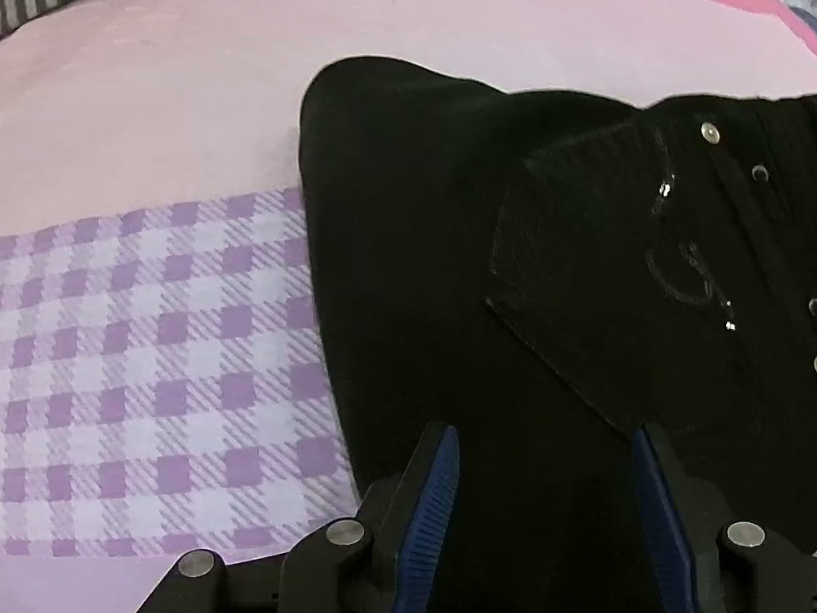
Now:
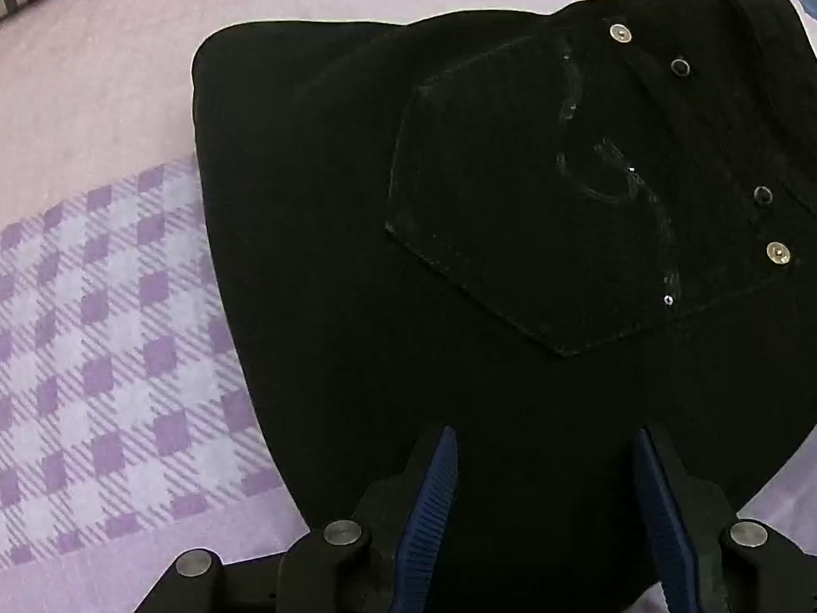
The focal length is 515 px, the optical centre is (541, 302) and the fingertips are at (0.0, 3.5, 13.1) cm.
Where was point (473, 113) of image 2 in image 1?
[572, 194]
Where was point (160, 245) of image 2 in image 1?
[246, 278]
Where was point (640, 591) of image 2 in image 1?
out of view
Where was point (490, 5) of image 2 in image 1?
[591, 87]
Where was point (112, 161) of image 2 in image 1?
[201, 179]
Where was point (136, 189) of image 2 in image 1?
[224, 214]
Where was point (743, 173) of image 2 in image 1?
[803, 284]
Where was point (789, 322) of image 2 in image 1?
out of view
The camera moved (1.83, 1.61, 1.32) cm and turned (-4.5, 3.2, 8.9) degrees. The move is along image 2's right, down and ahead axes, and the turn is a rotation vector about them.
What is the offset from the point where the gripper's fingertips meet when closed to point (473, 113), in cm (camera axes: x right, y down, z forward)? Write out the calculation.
Same point in image 1: (572, 194)
Lens distortion: too large to triangulate
Depth: about 15.3 cm
Right of the camera: about -2.1 cm
Down from the camera: about -5.9 cm
Offset = (right, down, depth) - fingertips = (-2.1, -5.9, 15.3) - (0.0, 3.5, 13.1) = (-2.1, -9.4, 2.2) cm
Between the fingers? no
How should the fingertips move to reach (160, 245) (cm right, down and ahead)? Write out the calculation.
Same point in image 1: (246, 278)
Lens distortion: too large to triangulate
Depth: about 14.5 cm
Right of the camera: about -13.6 cm
Down from the camera: about -2.0 cm
Offset = (right, down, depth) - fingertips = (-13.6, -2.0, 14.5) - (0.0, 3.5, 13.1) = (-13.6, -5.5, 1.4) cm
Between the fingers? no
